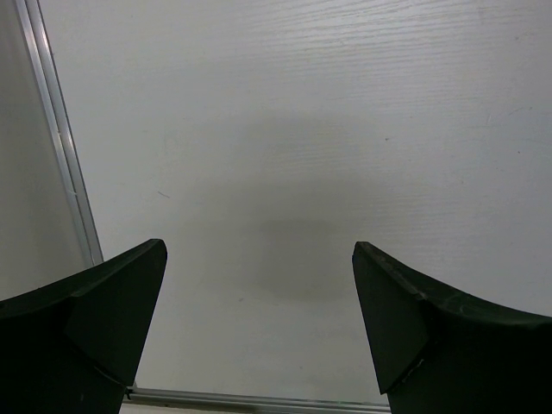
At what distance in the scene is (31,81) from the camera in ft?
1.087

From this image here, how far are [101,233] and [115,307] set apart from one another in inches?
11.75

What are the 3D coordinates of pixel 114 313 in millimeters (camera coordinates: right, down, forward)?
(-48, 32, 104)

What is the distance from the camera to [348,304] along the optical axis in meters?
0.343

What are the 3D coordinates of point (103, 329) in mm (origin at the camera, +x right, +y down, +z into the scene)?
(-48, 35, 97)

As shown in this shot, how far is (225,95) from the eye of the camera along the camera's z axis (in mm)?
300

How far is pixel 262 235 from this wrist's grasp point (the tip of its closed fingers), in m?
0.187

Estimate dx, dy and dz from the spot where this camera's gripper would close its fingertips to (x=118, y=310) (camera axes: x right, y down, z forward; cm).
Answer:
(-4.3, 1.5, -4.3)

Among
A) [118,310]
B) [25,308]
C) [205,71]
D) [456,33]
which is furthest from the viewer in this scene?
[205,71]

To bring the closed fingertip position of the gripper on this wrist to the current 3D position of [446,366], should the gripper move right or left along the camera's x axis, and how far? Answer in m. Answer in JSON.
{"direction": "right", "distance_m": 0.042}

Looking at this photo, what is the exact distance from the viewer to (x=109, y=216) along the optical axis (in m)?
0.361

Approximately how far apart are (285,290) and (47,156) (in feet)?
0.945

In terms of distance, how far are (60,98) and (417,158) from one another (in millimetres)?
340

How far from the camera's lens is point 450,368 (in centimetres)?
6.8

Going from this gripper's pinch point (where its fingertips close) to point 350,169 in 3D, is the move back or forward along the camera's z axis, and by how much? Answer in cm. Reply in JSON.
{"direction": "forward", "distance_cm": 15.1}

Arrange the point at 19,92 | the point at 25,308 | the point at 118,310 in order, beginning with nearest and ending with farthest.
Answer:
the point at 25,308, the point at 118,310, the point at 19,92

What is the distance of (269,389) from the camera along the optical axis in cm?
39.6

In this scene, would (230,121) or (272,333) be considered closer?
(230,121)

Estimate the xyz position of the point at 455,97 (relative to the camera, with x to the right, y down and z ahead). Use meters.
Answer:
(0.149, -0.090, 0.269)

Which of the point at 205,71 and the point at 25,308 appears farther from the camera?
the point at 205,71

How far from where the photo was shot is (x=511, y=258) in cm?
30.1

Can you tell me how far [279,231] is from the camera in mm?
331

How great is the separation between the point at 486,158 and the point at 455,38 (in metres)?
0.099

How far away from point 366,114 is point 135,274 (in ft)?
0.766

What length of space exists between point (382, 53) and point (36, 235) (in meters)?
0.386

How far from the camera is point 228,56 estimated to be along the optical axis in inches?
11.38

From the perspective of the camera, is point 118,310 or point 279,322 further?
point 279,322
